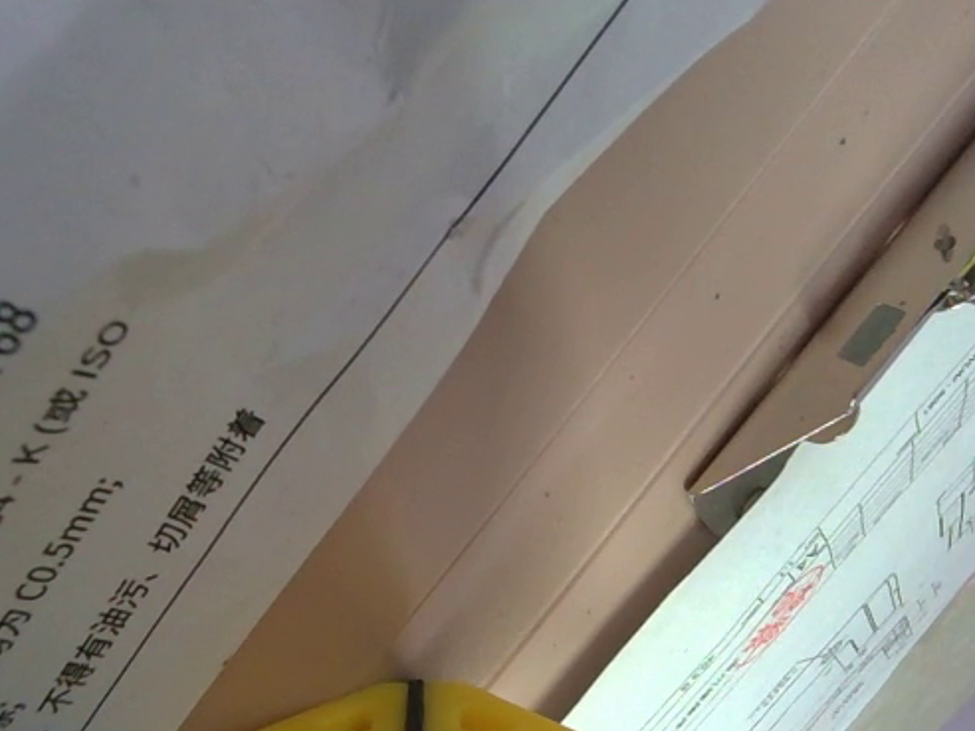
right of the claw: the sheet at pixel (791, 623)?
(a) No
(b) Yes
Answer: b
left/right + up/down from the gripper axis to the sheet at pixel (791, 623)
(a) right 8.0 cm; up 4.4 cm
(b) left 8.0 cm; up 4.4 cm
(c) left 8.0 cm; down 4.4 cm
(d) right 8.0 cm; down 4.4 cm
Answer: d
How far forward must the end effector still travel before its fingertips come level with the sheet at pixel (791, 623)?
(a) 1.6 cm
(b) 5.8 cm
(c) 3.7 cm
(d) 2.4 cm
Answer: b
